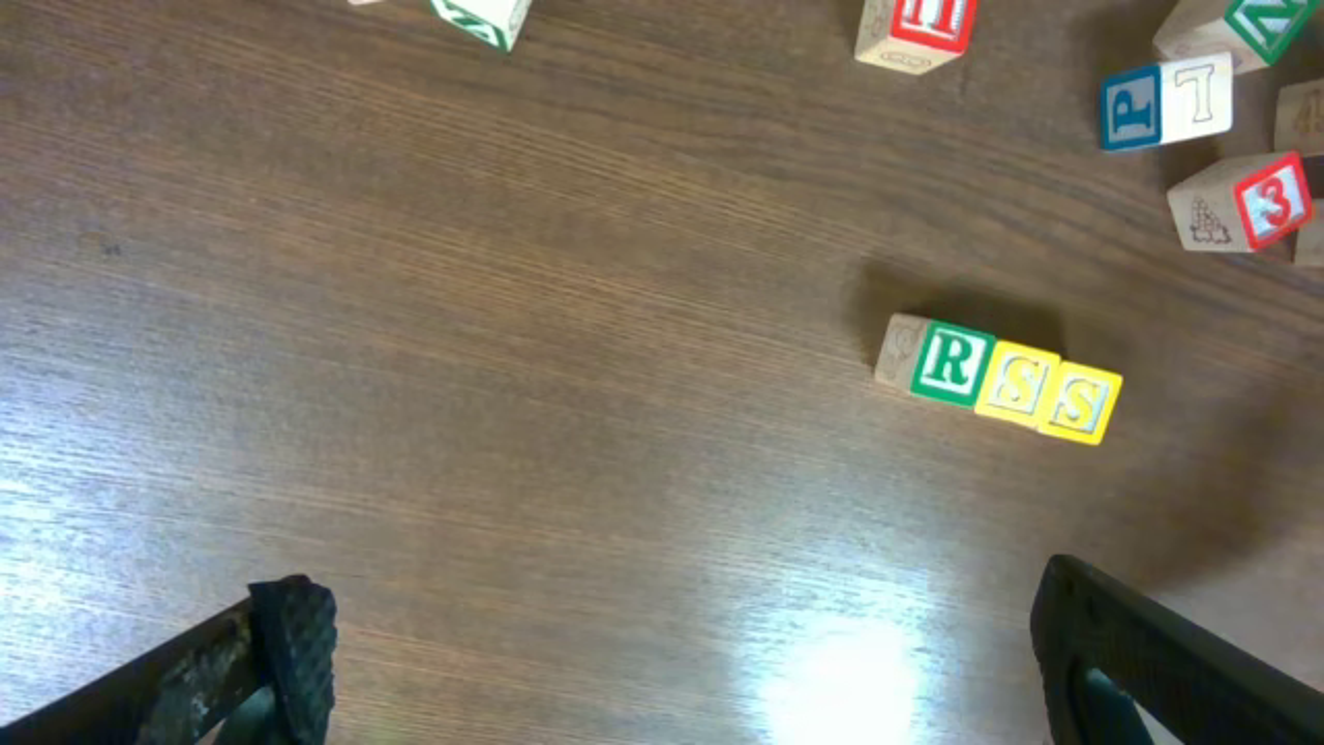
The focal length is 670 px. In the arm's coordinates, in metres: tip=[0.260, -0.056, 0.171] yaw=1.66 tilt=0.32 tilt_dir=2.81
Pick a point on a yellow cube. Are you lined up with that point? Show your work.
Yellow cube: pixel (1087, 385)
Going straight down, the gripper lands at: (599, 382)
Offset right in the picture ≈ 0.195 m
Offset up in the picture ≈ 0.003 m
Picture right, in the arm's axes = (cos(yaw), sin(yaw)) = (cos(1.66), sin(1.66)) = (-0.089, 0.996)
Picture up, in the arm's axes = (-sin(yaw), cos(yaw)) = (-0.996, -0.089)
Move = offset right * picture right + offset up * picture up = 0.195 * (-0.089, 0.996) + 0.003 * (-0.996, -0.089) = (-0.020, 0.194) m
Goal = tip + move = (0.260, -0.056) + (-0.020, 0.194) = (0.240, 0.138) m
Length of the move = sqrt((-0.020)^2 + 0.194^2) = 0.195 m
Lined up (within 0.02 m)? 0.195 >= 0.02, so no
